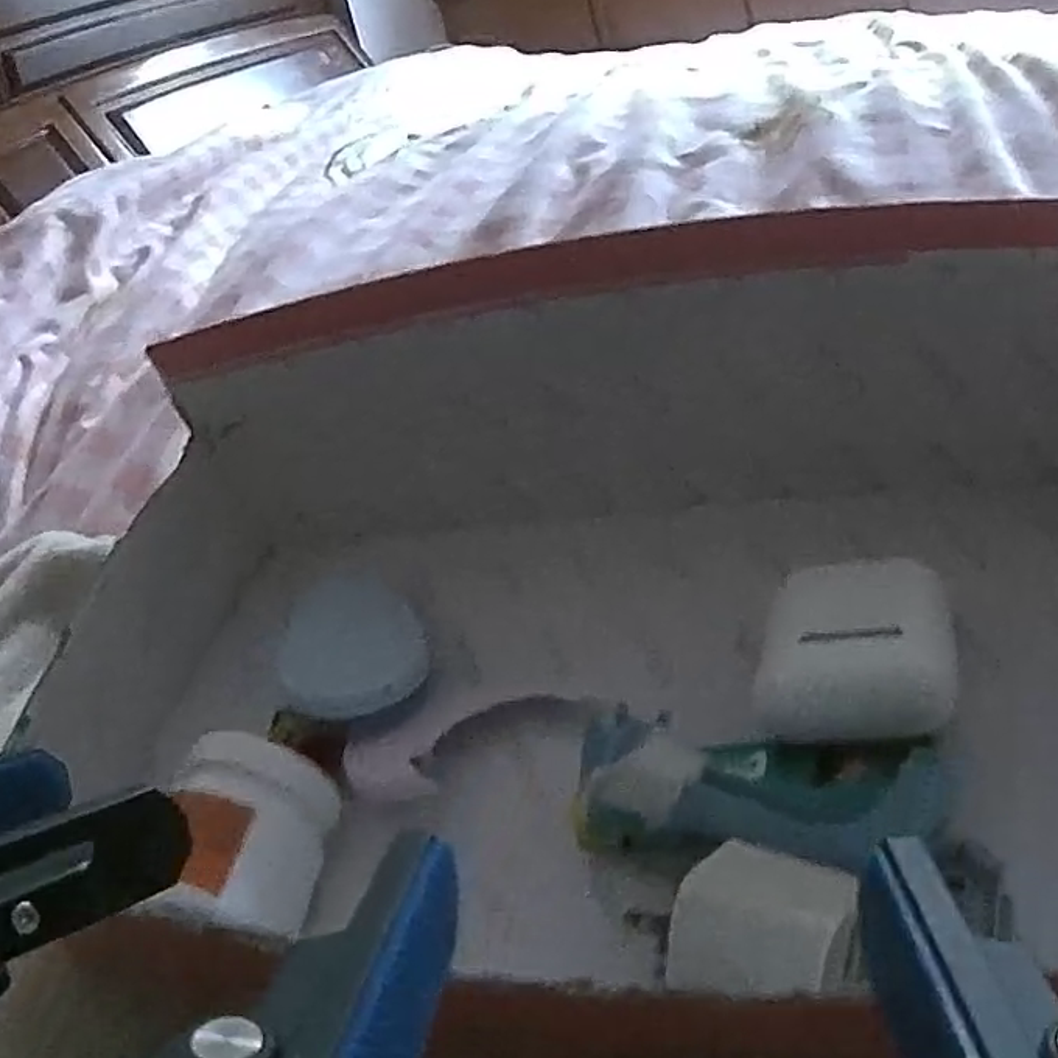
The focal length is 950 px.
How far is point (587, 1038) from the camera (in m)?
0.16
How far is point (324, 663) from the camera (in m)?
0.24
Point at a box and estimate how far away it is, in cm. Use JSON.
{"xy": [592, 450], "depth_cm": 27.5}
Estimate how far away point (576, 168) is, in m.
0.48
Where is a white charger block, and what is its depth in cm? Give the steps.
Pixel: (859, 652)
Edges: (761, 657), (955, 646)
Size in pixels = sqrt((955 - 761)**2 + (657 - 646)**2) = 194 px
Actual size ~ 4.1 cm
Depth = focal length * actual size / size in pixels = 950 * 4.1 / 194 = 20.1 cm
